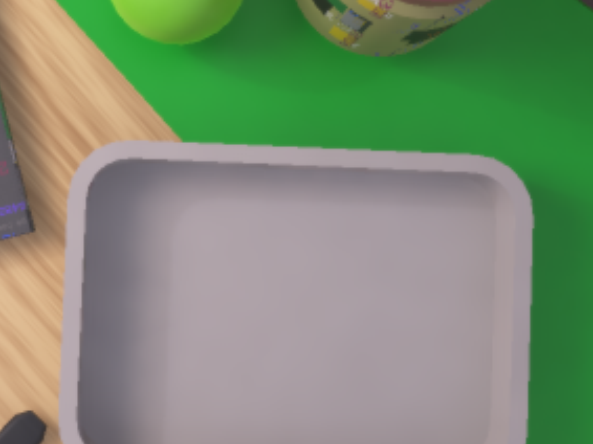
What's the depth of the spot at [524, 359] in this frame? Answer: 530 mm from the camera.
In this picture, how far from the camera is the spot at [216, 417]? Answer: Estimated at 538 mm.
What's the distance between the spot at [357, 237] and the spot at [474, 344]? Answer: About 73 mm.
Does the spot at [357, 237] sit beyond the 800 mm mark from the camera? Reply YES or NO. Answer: NO
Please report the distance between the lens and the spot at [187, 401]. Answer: About 536 mm.
